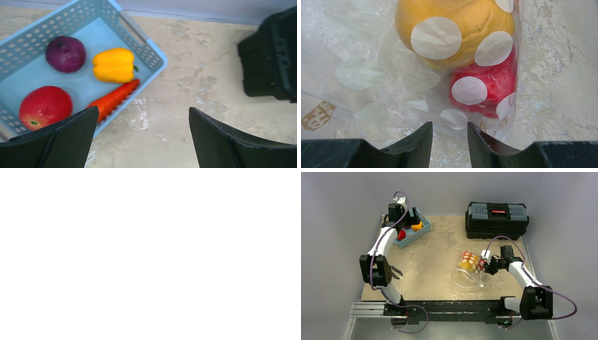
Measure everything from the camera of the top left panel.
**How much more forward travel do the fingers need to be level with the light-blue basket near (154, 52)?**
Roughly 7.0in.

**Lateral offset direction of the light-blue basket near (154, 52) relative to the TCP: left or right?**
Right.

